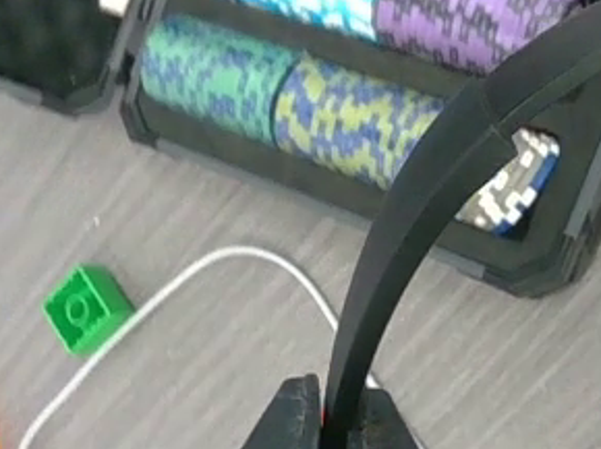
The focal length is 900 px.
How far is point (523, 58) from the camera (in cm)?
11.0
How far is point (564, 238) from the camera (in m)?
0.31
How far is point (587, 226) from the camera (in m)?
0.32
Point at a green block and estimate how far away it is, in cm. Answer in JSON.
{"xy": [86, 309], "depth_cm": 43.5}
